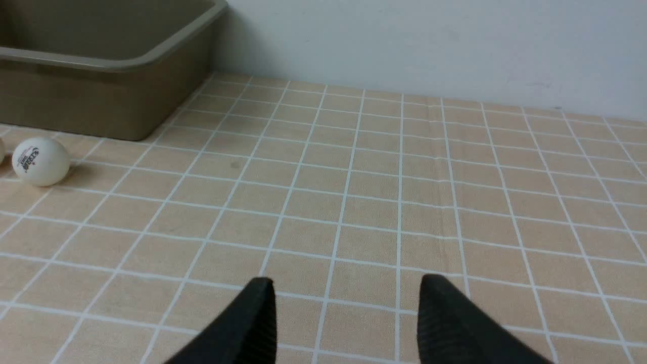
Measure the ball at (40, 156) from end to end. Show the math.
Physical span ≈ 3.9 cm
Edge pixels: (40, 137), (40, 186)
Apparent span = 186 - 137 = 49 px
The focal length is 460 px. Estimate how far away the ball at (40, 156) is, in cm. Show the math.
Distance = focal length * physical span / apparent span = 460 * 3.9 / 49 = 36.6 cm
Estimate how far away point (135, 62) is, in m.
0.379
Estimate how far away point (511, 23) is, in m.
0.522
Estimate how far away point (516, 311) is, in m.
0.311
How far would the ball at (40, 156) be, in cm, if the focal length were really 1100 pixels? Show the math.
Distance = focal length * physical span / apparent span = 1100 * 3.9 / 49 = 87.6 cm
